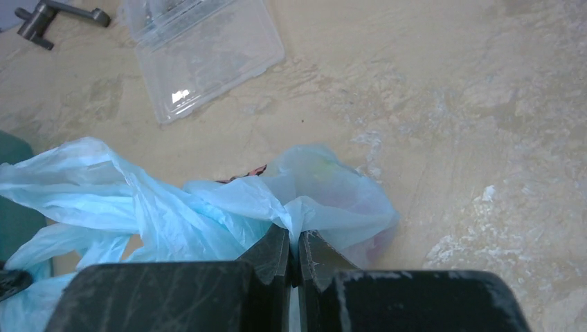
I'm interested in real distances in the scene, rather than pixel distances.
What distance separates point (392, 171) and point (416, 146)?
3.5 centimetres

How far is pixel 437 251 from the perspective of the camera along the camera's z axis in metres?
0.278

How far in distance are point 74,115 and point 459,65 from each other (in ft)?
1.889

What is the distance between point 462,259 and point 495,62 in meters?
0.201

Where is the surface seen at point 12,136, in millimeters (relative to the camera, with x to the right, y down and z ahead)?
(-464, -54, 480)

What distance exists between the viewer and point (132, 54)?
19.19 inches

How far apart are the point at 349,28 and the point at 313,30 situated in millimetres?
48

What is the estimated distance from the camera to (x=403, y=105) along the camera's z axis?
0.323m

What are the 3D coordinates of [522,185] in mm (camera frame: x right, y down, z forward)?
(203, 13, 269)

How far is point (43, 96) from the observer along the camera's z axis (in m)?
0.539

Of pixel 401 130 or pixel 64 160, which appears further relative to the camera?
pixel 401 130

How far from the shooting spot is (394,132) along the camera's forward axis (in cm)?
31.9

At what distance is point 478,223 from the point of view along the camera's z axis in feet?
0.896

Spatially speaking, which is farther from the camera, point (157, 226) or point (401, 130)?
point (401, 130)

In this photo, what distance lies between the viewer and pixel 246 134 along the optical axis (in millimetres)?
378

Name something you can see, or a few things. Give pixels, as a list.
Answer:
- film [228,200]

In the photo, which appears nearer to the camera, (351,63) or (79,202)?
(79,202)

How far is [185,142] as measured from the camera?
0.406m
